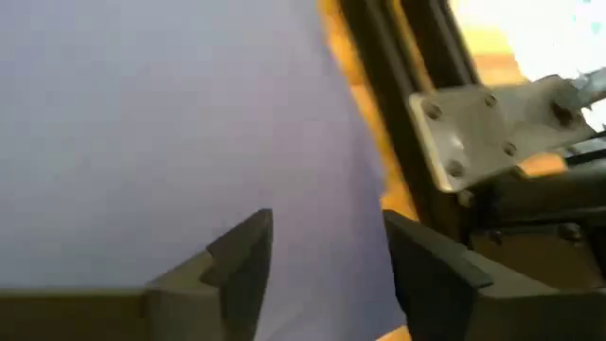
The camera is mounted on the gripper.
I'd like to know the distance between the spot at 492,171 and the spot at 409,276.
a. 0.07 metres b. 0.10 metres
b
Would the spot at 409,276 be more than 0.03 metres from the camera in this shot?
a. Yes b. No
a
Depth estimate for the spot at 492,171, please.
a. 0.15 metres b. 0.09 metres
a
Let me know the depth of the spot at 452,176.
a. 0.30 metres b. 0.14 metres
b
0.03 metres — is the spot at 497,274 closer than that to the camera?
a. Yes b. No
b
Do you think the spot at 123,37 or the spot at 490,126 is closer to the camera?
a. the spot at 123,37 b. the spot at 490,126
a
